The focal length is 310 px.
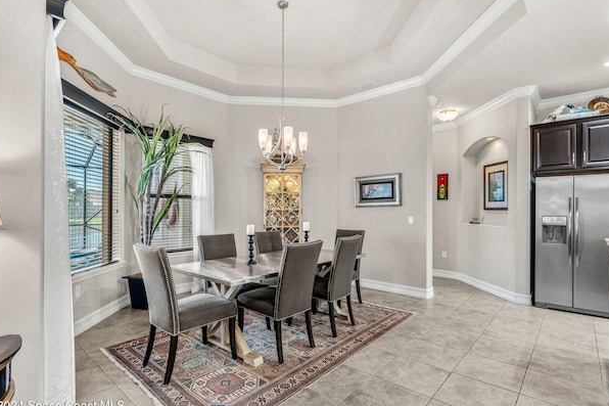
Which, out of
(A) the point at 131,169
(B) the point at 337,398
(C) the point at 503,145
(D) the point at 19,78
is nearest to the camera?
(D) the point at 19,78

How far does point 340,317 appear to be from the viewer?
11.3ft

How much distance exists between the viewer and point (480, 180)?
5.35 m

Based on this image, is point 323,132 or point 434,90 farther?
point 323,132

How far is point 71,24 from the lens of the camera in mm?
2918

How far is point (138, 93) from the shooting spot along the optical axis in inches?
160

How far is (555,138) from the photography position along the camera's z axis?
378cm

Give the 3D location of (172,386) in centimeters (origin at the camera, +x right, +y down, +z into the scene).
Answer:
(-91, 126, 213)

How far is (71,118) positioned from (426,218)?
422 cm

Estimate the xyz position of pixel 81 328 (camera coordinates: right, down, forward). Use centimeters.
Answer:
(-217, 123, 304)

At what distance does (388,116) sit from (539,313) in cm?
322

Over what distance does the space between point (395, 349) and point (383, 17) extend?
3.37 meters

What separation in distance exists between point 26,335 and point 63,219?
58 centimetres

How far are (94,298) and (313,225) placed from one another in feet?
9.91

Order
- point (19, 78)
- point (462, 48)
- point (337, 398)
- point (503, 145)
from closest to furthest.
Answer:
point (19, 78) → point (337, 398) → point (462, 48) → point (503, 145)

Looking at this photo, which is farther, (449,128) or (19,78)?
(449,128)

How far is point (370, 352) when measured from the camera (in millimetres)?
2624

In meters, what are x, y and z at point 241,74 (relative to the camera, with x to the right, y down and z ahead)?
(-0.91, -1.87, 4.53)

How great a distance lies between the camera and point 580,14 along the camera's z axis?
246 cm

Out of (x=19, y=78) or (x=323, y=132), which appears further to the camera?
(x=323, y=132)

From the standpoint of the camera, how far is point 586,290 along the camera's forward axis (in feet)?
11.6

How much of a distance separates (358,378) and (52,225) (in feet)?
6.99

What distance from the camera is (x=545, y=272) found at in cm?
381
